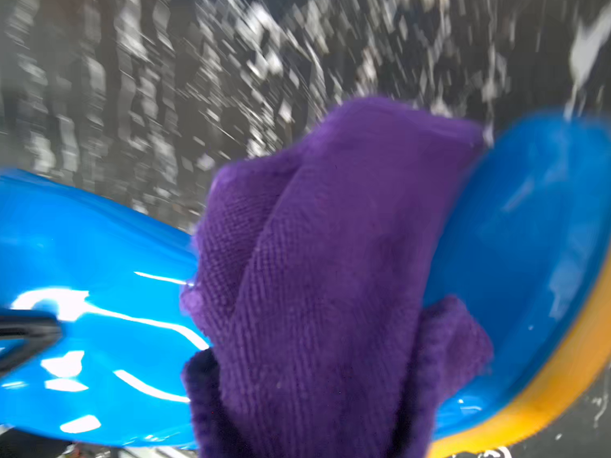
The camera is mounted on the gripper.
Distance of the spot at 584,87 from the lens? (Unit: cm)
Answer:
12.9 cm
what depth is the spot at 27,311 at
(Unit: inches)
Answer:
6.4 in
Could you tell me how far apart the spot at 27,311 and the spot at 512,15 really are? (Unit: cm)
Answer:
30.4 cm
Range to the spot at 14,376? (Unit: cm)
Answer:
16.7 cm
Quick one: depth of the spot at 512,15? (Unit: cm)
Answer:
13.7 cm
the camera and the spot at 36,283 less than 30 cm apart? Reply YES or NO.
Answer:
YES
